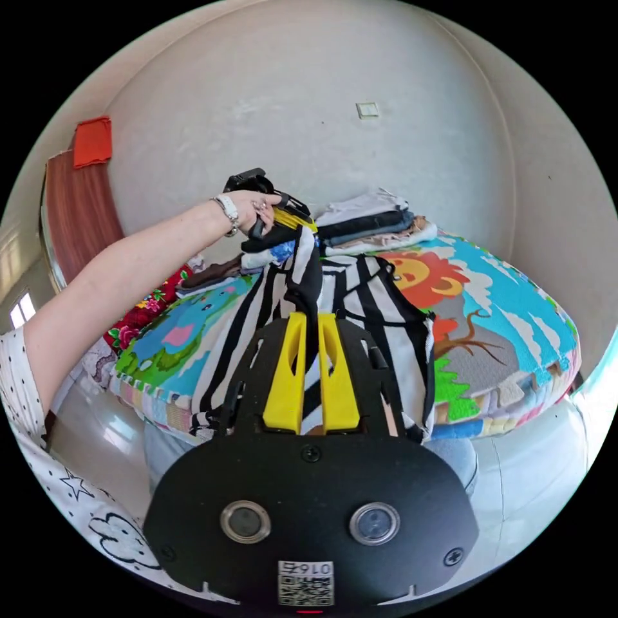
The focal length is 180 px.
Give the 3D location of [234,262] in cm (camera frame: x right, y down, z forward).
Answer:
(-48.5, -33.4, 106.3)

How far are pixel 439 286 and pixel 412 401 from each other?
1.220 feet

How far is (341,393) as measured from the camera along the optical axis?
6.9 centimetres

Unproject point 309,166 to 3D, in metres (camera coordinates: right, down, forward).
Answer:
(-0.009, -0.991, 0.970)

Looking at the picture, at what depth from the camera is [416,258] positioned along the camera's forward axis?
637 mm

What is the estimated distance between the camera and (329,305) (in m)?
0.514

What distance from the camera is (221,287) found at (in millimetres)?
974

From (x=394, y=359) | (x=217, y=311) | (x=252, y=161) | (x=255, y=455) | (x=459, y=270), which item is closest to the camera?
(x=255, y=455)

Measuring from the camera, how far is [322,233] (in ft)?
2.810

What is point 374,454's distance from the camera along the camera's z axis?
1.73 inches

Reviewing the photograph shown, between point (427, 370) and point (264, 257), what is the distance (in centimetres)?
89.6

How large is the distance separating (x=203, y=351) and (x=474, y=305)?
0.794m

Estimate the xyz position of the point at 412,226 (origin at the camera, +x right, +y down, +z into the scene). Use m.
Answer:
(0.481, -0.422, 0.727)

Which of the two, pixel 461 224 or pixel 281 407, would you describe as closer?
pixel 281 407

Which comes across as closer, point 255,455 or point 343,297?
point 255,455

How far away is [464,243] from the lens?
0.645 metres

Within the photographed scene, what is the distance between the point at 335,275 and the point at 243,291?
449 millimetres

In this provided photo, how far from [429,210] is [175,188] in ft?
6.697

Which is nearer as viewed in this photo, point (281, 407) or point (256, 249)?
point (281, 407)

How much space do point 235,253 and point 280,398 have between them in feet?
5.182

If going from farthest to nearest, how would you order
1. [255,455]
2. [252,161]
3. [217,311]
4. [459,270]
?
[252,161], [217,311], [459,270], [255,455]

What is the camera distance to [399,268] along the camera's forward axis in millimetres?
602

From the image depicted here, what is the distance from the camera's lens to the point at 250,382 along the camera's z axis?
7.2 centimetres
